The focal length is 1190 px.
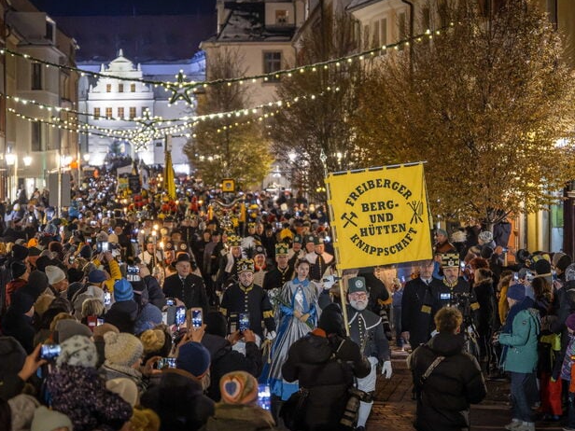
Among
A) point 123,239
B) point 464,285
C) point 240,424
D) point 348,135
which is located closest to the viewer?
point 240,424

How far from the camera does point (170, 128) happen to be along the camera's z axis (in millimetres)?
49826

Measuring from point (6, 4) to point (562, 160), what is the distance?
4377cm

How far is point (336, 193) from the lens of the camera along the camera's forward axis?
11454 mm

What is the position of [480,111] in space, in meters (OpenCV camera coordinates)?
(3.75, -2.03, 23.15)

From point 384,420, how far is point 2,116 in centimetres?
4414

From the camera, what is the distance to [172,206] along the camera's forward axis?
36292 millimetres

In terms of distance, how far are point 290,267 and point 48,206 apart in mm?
24176

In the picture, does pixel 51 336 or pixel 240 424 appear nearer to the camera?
pixel 240 424

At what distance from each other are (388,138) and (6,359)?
1872 cm

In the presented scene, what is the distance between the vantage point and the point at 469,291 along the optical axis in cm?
1441

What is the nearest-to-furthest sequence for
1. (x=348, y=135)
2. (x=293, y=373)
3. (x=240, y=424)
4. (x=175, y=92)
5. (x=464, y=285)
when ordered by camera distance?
(x=240, y=424), (x=293, y=373), (x=464, y=285), (x=175, y=92), (x=348, y=135)

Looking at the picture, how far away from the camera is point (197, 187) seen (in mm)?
66925

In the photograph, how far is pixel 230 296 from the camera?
43.5ft

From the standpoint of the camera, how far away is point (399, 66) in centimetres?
2830

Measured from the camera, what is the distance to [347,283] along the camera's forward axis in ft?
42.5

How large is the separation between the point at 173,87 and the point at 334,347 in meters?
12.3

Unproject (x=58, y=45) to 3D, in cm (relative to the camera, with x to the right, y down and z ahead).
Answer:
(-1516, -1127, 7818)

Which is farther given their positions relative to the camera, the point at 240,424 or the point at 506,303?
the point at 506,303

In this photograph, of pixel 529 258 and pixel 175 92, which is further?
pixel 175 92

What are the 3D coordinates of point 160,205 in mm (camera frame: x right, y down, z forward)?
(-4326, -333, 40186)

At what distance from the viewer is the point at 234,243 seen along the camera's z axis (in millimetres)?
22192

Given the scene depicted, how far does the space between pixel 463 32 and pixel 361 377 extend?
1532 centimetres
